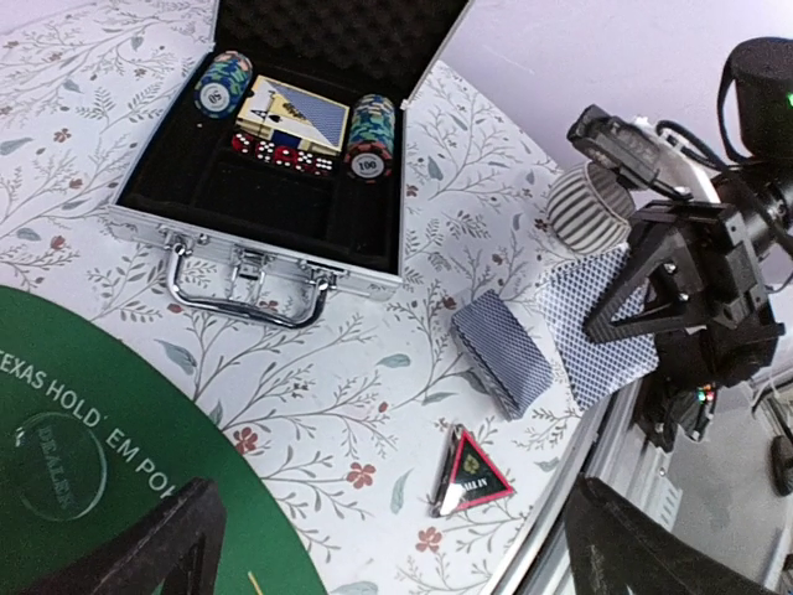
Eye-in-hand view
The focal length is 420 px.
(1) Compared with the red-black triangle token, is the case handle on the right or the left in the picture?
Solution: Left.
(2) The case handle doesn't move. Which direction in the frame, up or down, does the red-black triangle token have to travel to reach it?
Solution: Up.
